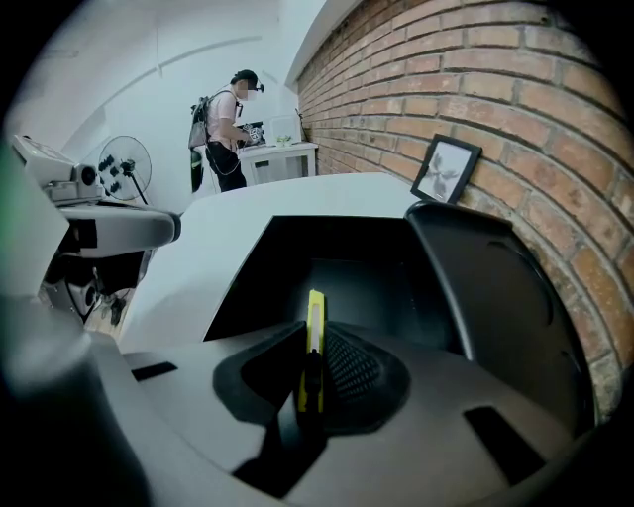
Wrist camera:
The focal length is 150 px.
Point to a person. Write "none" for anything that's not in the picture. (x=229, y=130)
